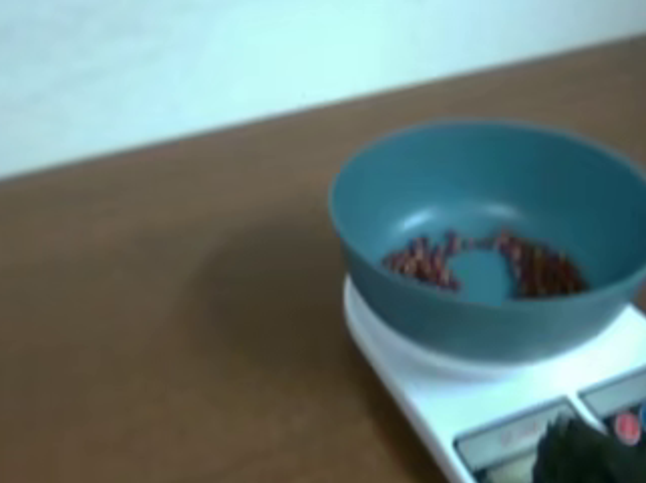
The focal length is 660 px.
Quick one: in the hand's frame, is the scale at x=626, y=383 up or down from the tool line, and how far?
151 mm down.
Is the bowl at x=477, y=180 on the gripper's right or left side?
Right.
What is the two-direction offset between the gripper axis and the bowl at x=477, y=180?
151 mm right, 94 mm down.
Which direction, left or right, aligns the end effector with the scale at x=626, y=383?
Right.
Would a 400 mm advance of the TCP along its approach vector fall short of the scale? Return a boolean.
False
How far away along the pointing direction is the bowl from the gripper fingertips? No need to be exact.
319 mm.
